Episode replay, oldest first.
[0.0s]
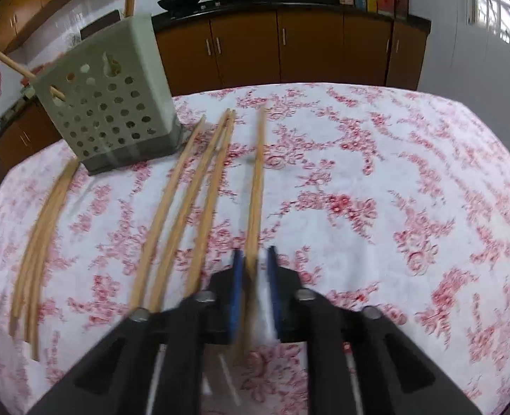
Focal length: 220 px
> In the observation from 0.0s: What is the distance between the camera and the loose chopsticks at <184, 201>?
16.3 cm, roughly.
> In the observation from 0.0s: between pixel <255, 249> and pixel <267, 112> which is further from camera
Pixel <267, 112>.
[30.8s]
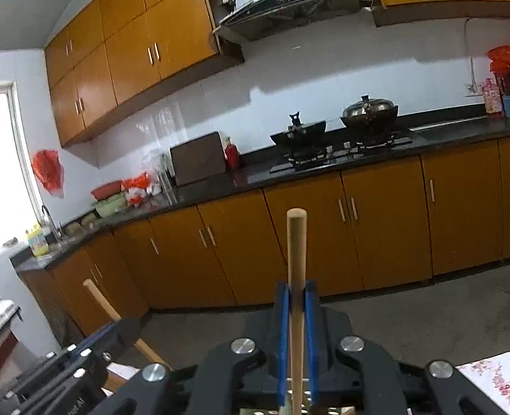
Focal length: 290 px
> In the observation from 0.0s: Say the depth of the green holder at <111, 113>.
The camera is 15.5 cm from the green holder at <111, 113>.
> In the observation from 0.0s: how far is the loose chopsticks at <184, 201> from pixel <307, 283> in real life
About 10.7 cm apart.
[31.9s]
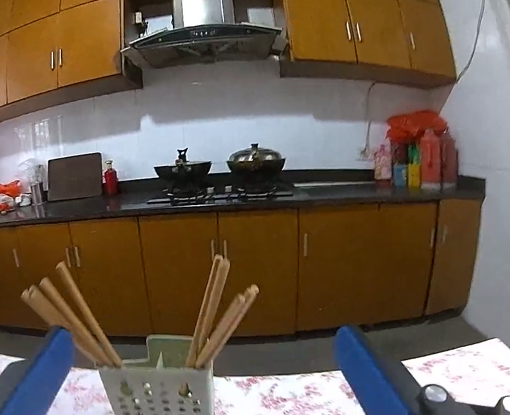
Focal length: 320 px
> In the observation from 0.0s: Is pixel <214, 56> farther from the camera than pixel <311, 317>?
Yes.
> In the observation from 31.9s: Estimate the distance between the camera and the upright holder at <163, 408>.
About 30.5 cm from the camera.
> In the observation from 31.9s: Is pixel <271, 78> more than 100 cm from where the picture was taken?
Yes.
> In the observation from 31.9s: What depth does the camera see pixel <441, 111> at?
About 188.7 cm.
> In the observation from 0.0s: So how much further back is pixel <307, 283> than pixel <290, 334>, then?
5.1 cm more distance.
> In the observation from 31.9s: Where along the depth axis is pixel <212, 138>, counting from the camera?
Depth: 195.4 cm.
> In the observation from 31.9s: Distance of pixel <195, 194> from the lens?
Its depth is about 162.7 cm.
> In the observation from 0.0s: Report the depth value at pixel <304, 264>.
Approximately 12.7 cm.
